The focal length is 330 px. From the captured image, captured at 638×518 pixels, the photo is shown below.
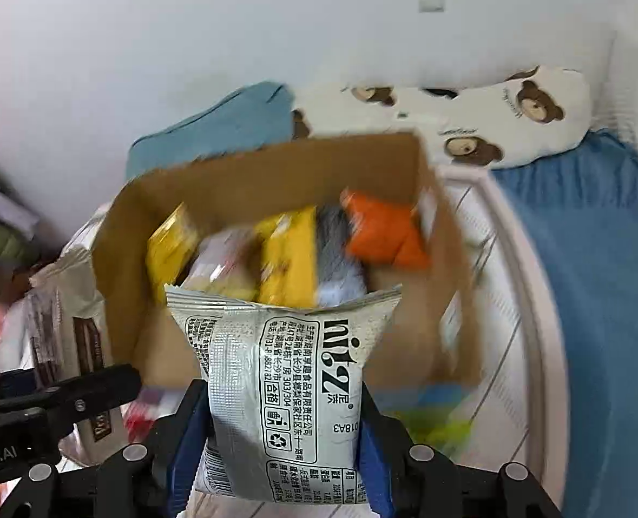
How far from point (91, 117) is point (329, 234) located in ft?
4.369

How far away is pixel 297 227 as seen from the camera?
1.129 feet

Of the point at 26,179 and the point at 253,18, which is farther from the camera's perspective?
the point at 26,179

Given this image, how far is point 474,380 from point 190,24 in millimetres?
1169

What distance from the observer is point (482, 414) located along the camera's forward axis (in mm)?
248

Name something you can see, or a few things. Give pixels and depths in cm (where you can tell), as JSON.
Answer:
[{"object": "silver-white snack bag", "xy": [285, 390], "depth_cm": 9.7}, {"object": "blue cloth", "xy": [615, 314]}]

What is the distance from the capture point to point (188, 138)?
110.4cm

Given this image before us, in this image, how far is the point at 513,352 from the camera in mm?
268

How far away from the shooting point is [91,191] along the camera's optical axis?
1.438m

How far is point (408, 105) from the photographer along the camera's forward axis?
95.2 cm

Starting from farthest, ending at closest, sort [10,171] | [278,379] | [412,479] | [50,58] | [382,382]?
[10,171], [50,58], [382,382], [278,379], [412,479]

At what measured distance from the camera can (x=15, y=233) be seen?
1.239 metres

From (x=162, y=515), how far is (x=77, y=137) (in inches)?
63.80

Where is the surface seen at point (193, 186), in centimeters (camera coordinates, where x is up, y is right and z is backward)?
(8.7, -14.3, -36.5)

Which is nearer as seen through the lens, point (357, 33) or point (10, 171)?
point (357, 33)

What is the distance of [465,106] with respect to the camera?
886 millimetres

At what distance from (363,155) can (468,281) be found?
0.179 meters

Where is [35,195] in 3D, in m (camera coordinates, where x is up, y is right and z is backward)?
(0.437, -1.603, -1.405)
